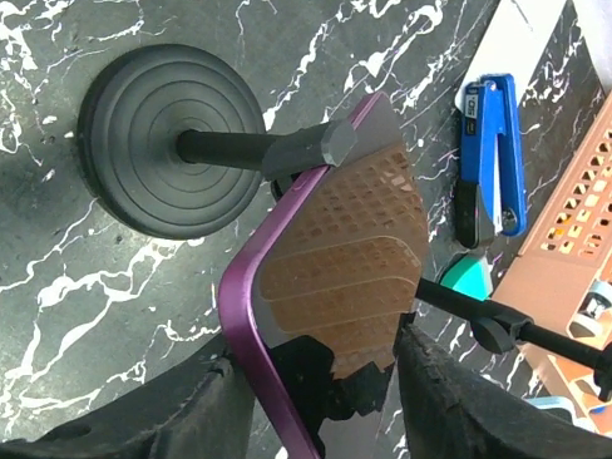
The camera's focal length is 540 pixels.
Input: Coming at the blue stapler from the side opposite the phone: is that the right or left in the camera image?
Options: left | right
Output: right
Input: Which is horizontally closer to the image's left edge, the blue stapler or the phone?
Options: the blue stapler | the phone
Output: the phone
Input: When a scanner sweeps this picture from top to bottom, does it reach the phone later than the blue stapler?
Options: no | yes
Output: yes
